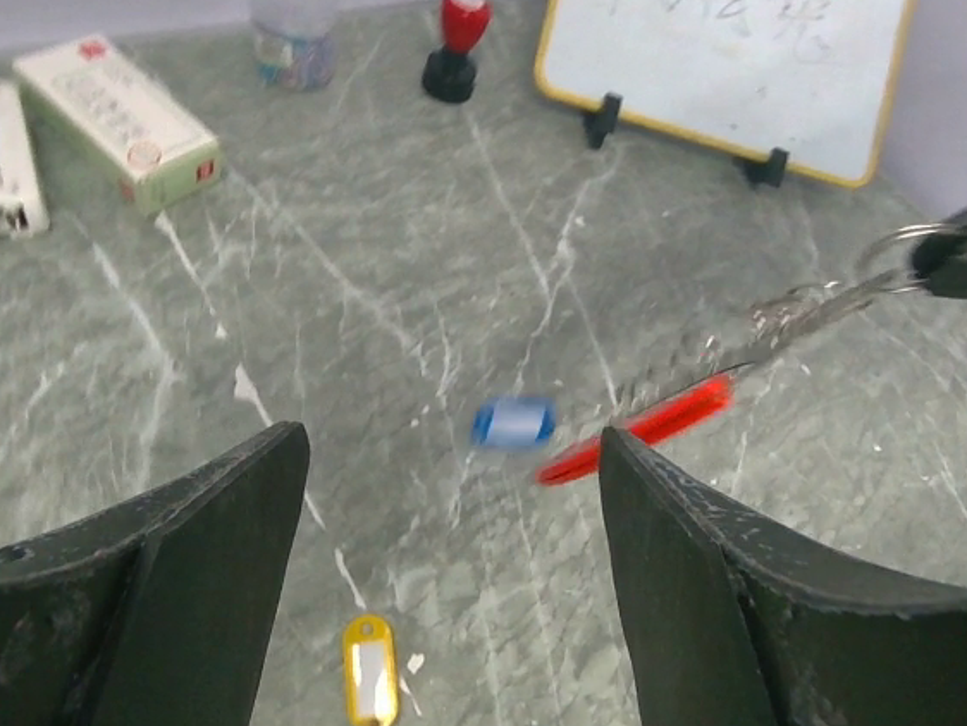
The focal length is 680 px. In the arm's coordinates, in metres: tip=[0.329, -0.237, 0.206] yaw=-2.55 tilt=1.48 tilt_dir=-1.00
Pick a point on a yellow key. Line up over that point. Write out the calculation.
Yellow key: pixel (367, 639)
Going straight down, the gripper lands at: (374, 636)
Offset right in the image: about -0.003 m
Offset up in the image: about -0.001 m
Image right, in the arm's axes = (cos(yaw), sin(yaw)) = (cos(-2.55), sin(-2.55)) = (-0.830, -0.558)
Image up, in the arm's axes = (-sin(yaw), cos(yaw)) = (0.558, -0.830)
Move = offset right * image right + offset up * image up = -0.003 * (-0.830, -0.558) + (-0.001) * (0.558, -0.830) = (0.002, 0.003) m
Target = tip + move = (0.329, -0.237) + (0.002, 0.003) = (0.331, -0.234) m
Length of the move = sqrt(0.002^2 + 0.003^2) = 0.004 m
Already lined up (within 0.02 m)? 0.004 < 0.02, so yes
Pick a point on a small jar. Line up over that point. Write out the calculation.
Small jar: pixel (295, 12)
Going straight down, the gripper lands at: (374, 636)
Offset right in the image: about -0.101 m
Offset up in the image: about 0.381 m
Image right, in the arm's axes = (cos(yaw), sin(yaw)) = (cos(-2.55), sin(-2.55)) = (-0.830, -0.558)
Image up, in the arm's axes = (-sin(yaw), cos(yaw)) = (0.558, -0.830)
Move = offset right * image right + offset up * image up = -0.101 * (-0.830, -0.558) + 0.381 * (0.558, -0.830) = (0.296, -0.260) m
Target = tip + move = (0.329, -0.237) + (0.296, -0.260) = (0.625, -0.497) m
Length of the move = sqrt(0.296^2 + (-0.260)^2) = 0.394 m
Already lined up (within 0.02 m)? 0.394 >= 0.02, so no
